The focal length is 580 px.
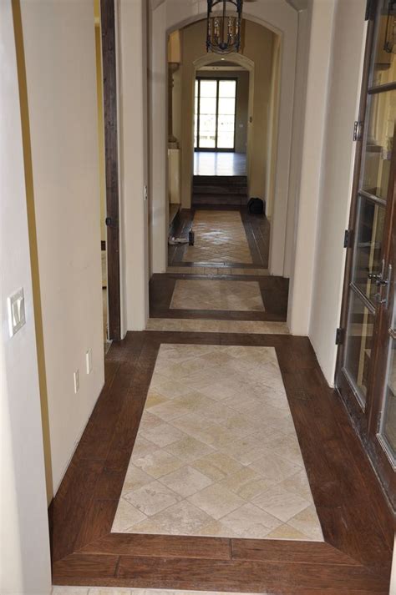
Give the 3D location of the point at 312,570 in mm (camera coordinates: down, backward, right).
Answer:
(1118, -2379, 470)

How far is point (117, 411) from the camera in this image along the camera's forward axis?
3.68m

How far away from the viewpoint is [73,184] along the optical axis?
303cm

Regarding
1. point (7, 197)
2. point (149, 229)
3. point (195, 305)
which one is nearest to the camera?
point (7, 197)

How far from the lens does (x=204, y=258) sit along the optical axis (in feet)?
25.4

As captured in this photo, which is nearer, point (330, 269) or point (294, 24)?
point (330, 269)

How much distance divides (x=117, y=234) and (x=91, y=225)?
1.15m

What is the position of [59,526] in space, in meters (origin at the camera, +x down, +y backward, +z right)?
(1.03, -2.61, -0.62)

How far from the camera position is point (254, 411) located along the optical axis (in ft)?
12.2

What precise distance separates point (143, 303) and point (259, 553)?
9.47ft

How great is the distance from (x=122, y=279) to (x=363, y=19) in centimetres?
257

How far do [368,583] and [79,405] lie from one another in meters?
1.77

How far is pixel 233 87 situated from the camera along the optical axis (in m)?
20.4

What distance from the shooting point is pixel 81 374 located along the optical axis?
3355 millimetres

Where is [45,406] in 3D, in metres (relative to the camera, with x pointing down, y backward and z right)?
(0.50, -2.65, -0.70)

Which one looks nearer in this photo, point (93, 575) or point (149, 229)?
point (93, 575)

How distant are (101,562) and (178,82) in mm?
9787

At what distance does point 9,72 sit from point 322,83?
3359mm

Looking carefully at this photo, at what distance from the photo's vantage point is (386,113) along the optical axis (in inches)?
123

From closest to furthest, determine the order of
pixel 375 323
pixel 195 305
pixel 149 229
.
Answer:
1. pixel 375 323
2. pixel 195 305
3. pixel 149 229

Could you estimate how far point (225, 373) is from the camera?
168 inches

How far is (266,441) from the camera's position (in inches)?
132

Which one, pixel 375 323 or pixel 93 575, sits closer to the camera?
pixel 93 575
